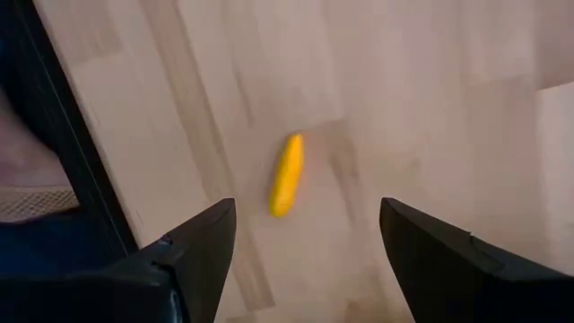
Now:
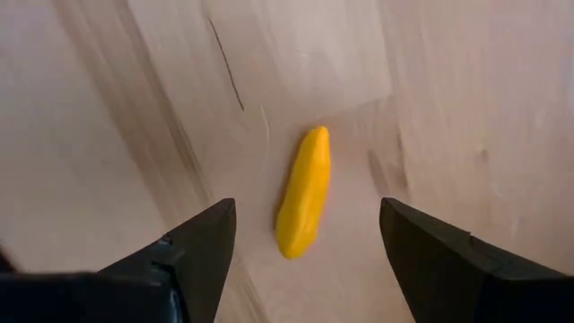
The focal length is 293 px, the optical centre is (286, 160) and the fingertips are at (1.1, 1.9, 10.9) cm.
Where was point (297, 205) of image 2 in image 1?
[280, 181]
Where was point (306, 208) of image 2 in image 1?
[285, 183]
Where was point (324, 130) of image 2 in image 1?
[298, 136]
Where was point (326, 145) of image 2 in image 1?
[299, 146]
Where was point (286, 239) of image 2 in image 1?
[273, 203]
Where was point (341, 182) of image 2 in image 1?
[312, 172]
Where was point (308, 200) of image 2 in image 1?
[286, 179]
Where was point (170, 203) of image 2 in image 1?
[207, 178]
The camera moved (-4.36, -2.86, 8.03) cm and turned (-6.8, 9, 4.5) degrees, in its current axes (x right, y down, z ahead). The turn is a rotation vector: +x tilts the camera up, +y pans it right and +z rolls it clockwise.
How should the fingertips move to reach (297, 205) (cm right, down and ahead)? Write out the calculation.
Same point in image 1: (280, 181)
Lens distortion: small
Corrected for the turn = (280, 181) rotated by (6.8, -9, -4.5) degrees = (234, 148)
Parallax in x = 234 - 297 = -63 px
Pixels from centre = 234 - 286 = -52 px
Depth = (focal length × move right - pixels from centre × move ahead) / parallax = (293 × (-4.36) - (-52) × 8.03) / (-63) = (-1277.48 - (-417.56)) / (-63) = -859.92 / (-63) = 13.6 cm
Right of the camera = (x - centre x) × depth / focal length = (297 - 286) × 13.6 / 293 = 0.5 cm
Down from the camera = (y - centre y) × depth / focal length = (205 - 160) × 13.6 / 293 = 2.1 cm
From the fingertips = (right, down, depth) - fingertips = (0.5, 2.1, 13.6) - (1.1, 1.9, 10.9) = (-0.6, 0.2, 2.7) cm
Between the fingers? no
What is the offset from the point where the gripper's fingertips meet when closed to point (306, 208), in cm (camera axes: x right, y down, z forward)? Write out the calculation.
Same point in image 1: (285, 183)
Lens distortion: small
Corrected for the turn = (285, 183) rotated by (6.8, -9, -4.5) degrees = (239, 150)
Parallax in x = 239 - 306 = -67 px
Pixels from centre = 239 - 286 = -47 px
Depth = (focal length × move right - pixels from centre × move ahead) / parallax = (293 × (-4.36) - (-47) × 8.03) / (-67) = (-1277.48 - (-377.41)) / (-67) = -900.07 / (-67) = 13.4 cm
Right of the camera = (x - centre x) × depth / focal length = (306 - 286) × 13.4 / 293 = 0.9 cm
Down from the camera = (y - centre y) × depth / focal length = (208 - 160) × 13.4 / 293 = 2.2 cm
From the fingertips = (right, down, depth) - fingertips = (0.9, 2.2, 13.4) - (1.1, 1.9, 10.9) = (-0.2, 0.3, 2.5) cm
Between the fingers? no
